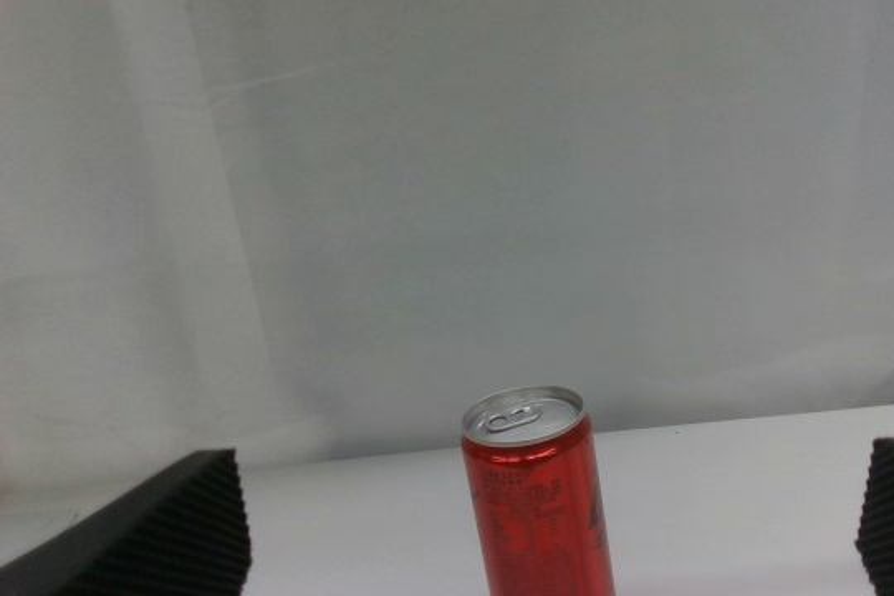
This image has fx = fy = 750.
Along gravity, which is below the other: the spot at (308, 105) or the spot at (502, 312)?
the spot at (502, 312)

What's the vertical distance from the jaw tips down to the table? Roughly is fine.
0.21 m

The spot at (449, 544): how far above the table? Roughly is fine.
0.00 m

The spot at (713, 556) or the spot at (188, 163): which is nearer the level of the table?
the spot at (713, 556)

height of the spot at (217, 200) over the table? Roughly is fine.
0.23 m

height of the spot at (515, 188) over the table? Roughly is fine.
0.21 m

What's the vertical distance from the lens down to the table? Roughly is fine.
0.28 m

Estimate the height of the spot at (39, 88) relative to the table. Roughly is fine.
0.33 m

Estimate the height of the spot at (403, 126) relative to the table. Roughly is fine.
0.26 m

